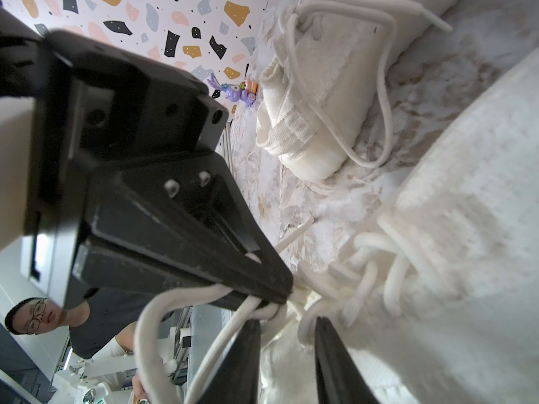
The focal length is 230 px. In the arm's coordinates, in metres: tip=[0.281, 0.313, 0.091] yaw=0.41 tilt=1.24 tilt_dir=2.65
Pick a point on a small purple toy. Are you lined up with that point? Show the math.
Small purple toy: at (234, 93)
Where the gripper would land if it went straight down: (295, 329)
Gap right in the image ≈ -0.252 m
Gap up in the image ≈ 0.348 m
Image right, in the arm's axes = (cos(yaw), sin(yaw)) = (cos(0.41), sin(0.41)) = (0.917, 0.399)
Image up, in the arm's axes = (-sin(yaw), cos(yaw)) = (-0.399, 0.917)
Move = gap right * image right + gap up * image up = -0.252 * (0.917, 0.399) + 0.348 * (-0.399, 0.917) = (-0.370, 0.219) m
Target = tip + move = (0.281, 0.313) + (-0.370, 0.219) = (-0.089, 0.532) m
Distance to move = sqrt((-0.370)^2 + 0.219^2) = 0.430 m
Lined up (within 0.02 m)? 0.430 >= 0.02, so no
